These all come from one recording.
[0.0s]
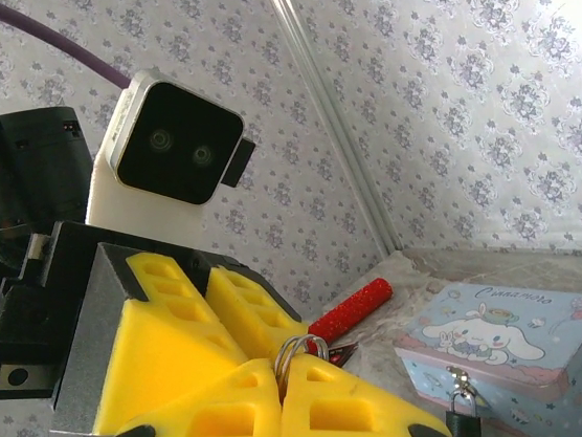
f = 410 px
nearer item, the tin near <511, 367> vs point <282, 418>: point <282, 418>
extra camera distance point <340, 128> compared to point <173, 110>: 72.8 centimetres
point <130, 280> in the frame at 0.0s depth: 11.2 centimetres
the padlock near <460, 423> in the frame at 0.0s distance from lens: 38.8 centimetres
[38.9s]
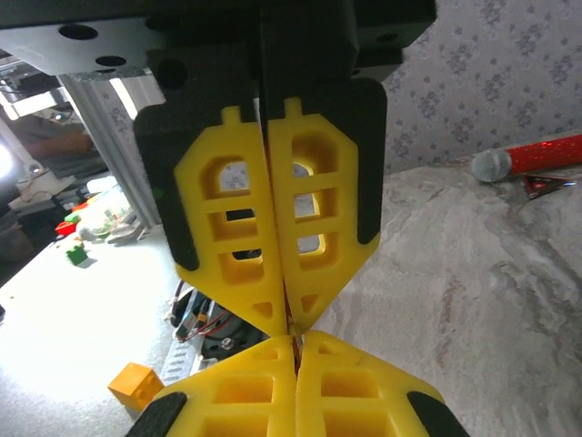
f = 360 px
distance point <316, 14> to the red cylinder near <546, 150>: 58.3 centimetres
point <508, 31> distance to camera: 59.9 centimetres
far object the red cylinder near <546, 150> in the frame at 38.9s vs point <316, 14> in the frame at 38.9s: the red cylinder near <546, 150> in the frame at 38.9s
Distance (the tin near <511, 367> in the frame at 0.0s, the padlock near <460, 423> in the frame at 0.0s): 7.7 centimetres
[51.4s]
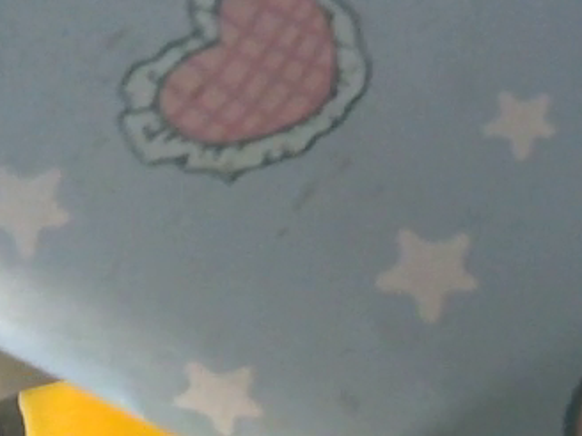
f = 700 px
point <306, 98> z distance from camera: 4.8 centimetres
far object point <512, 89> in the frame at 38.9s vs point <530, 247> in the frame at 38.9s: point <512, 89> in the frame at 38.9s
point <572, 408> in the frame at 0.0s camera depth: 34.0 centimetres
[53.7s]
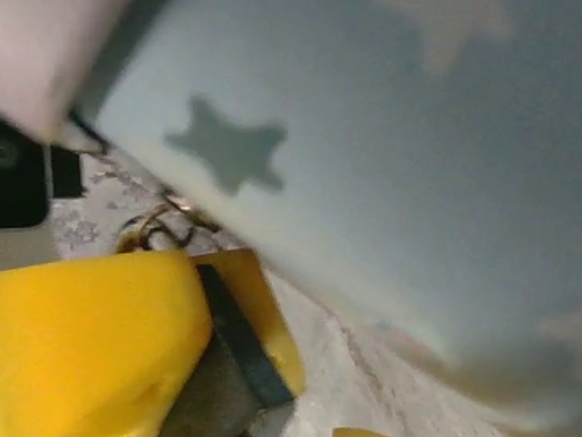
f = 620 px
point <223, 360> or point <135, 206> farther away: point <135, 206>
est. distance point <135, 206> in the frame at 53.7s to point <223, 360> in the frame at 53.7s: 61.5 centimetres
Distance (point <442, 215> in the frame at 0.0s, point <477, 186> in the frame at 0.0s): 10.7 centimetres
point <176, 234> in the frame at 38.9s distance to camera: 8.0 centimetres
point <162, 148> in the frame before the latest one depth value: 4.7 centimetres
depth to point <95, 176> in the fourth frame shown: 66.8 centimetres
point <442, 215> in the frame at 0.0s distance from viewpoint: 79.7 centimetres
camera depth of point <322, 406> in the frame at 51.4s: 4.8 centimetres
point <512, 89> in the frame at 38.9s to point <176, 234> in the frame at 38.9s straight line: 74.9 centimetres
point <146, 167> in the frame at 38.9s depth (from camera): 7.2 centimetres
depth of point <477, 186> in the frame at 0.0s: 70.4 centimetres
